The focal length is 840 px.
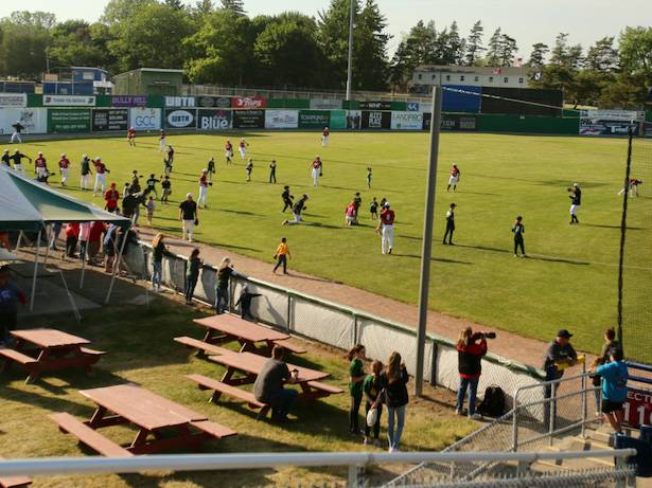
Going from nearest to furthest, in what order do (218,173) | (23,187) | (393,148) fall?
(23,187) < (218,173) < (393,148)

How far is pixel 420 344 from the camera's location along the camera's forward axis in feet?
49.9

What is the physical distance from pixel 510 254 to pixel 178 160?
26603 mm

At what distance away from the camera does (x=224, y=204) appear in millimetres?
36450

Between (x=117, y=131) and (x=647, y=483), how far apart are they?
200ft

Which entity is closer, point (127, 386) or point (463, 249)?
point (127, 386)

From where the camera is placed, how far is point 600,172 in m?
51.6

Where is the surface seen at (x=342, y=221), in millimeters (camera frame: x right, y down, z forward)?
(682, -893, 33525)

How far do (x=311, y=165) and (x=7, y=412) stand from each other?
125ft

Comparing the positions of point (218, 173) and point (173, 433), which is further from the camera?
point (218, 173)

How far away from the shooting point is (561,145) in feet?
229

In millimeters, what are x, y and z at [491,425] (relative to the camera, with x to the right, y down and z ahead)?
(2114, 2317, 10655)

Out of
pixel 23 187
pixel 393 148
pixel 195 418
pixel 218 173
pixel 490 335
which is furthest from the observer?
pixel 393 148

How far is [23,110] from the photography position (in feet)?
199

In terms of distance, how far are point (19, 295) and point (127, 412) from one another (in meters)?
6.35

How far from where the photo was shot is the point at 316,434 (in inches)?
502

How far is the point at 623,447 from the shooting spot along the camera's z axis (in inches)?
409

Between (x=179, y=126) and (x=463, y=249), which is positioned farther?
(x=179, y=126)

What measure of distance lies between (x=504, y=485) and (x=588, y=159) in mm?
56398

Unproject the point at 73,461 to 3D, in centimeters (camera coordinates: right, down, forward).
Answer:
(-125, 108, 417)

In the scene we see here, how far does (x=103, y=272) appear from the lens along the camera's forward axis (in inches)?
934

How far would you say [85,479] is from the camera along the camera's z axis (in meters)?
10.5

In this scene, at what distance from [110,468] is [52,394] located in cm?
1035
